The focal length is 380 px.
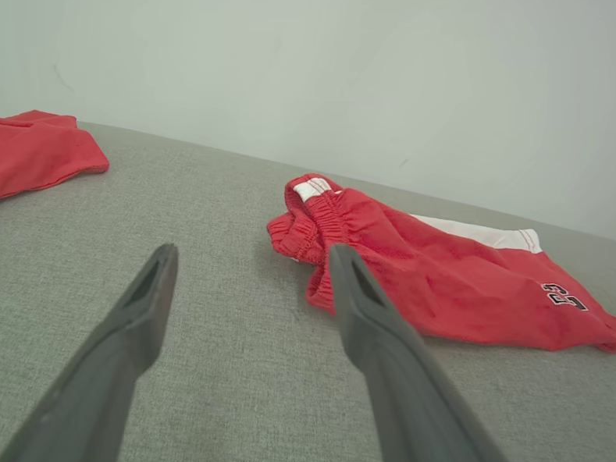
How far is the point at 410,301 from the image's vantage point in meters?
0.25

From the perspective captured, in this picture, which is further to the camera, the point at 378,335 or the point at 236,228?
the point at 236,228

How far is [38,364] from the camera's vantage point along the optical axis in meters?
0.17

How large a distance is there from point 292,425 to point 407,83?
1.828 ft

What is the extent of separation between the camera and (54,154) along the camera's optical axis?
0.29m

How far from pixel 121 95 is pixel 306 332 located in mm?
501

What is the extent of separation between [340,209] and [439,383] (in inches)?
7.92

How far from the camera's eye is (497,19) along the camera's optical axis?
0.59 metres

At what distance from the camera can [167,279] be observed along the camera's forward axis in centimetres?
8.8

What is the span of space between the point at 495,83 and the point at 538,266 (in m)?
0.38

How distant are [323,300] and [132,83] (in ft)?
1.62

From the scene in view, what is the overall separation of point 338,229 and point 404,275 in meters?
0.05

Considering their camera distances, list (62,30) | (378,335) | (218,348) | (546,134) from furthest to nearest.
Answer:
(546,134), (62,30), (218,348), (378,335)

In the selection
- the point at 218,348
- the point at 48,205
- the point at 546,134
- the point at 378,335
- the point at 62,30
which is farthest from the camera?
the point at 546,134

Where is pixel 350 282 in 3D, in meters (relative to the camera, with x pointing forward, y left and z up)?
(0.088, -0.009, -0.012)

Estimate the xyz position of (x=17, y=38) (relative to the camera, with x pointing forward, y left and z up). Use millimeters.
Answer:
(488, 417, 282)

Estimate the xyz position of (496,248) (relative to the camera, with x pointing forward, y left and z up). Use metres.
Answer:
(0.390, -0.178, -0.017)

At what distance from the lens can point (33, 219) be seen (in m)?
0.25

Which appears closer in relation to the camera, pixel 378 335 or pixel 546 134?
pixel 378 335

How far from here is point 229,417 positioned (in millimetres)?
186

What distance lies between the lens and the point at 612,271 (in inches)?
19.48

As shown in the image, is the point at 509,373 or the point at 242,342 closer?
the point at 242,342

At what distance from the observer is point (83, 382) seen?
5.8 cm
